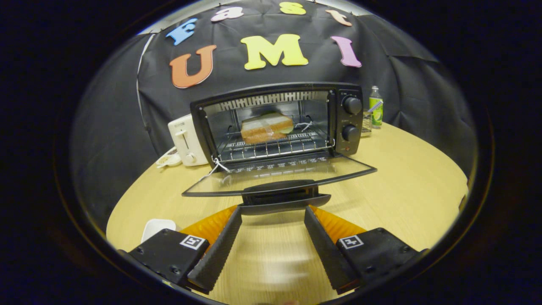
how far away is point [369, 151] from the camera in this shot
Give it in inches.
Somewhere near 12.5 inches.

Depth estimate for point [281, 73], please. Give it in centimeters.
Roughly 61.6 centimeters from the viewpoint.

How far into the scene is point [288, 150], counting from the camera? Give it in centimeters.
About 31.4 centimeters.

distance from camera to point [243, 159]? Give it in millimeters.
Estimated at 314 millimeters.

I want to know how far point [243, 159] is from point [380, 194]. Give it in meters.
approx 0.299 meters

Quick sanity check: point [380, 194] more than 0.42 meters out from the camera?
Nope

